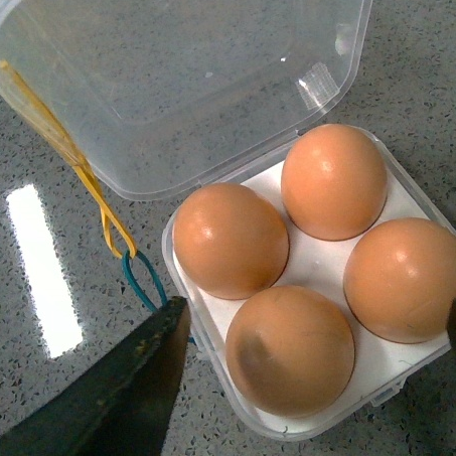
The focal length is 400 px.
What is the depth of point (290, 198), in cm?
15.4
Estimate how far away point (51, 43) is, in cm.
10.3
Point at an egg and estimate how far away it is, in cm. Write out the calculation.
Position in the image: (333, 174)
Endpoints: (333, 125), (333, 240)
Size in pixels = 240 − 125 = 115 px
Actual size ≈ 4.3 cm
Distance from the camera = focal length × actual size / size in pixels = 400 × 4.3 / 115 = 15.0 cm
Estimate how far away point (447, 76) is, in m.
0.225
